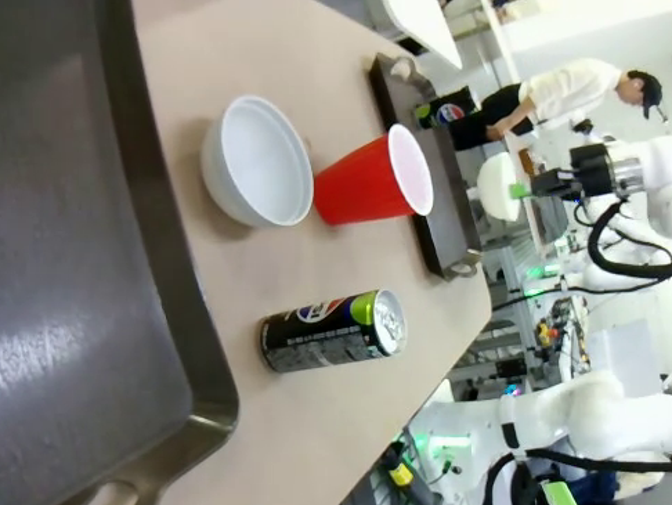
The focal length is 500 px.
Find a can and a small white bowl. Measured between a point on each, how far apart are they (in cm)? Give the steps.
Can: at (362, 327), depth ≈ 37.4 cm
Small white bowl: at (255, 161), depth ≈ 44.0 cm
Gap in the image plane ≈ 18.2 cm
Depth gap = 44.0 - 37.4 = 6.6 cm
Straight-line distance = sqrt(gap in the image plane^2 + depth gap^2) = sqrt(18.2^2 + 6.6^2) = 19.4 cm
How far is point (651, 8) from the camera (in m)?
2.906
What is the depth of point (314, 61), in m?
0.624
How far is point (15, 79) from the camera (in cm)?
24.1
